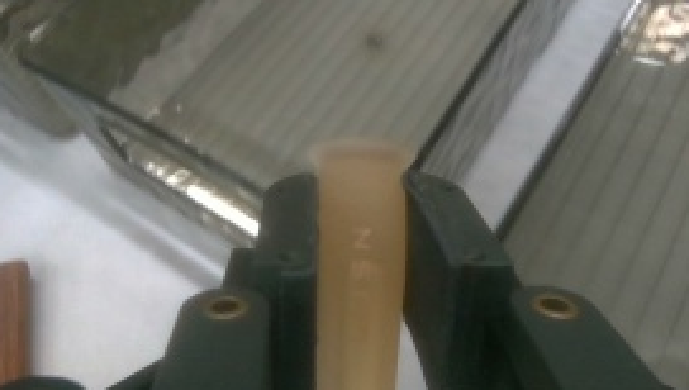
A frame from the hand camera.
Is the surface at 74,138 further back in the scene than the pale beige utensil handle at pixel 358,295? Yes
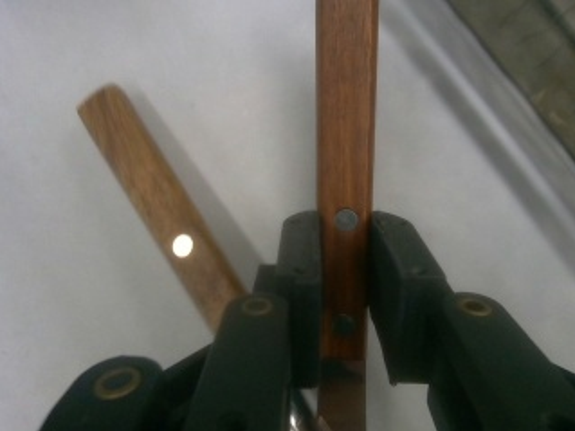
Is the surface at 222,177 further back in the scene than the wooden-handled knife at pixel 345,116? Yes
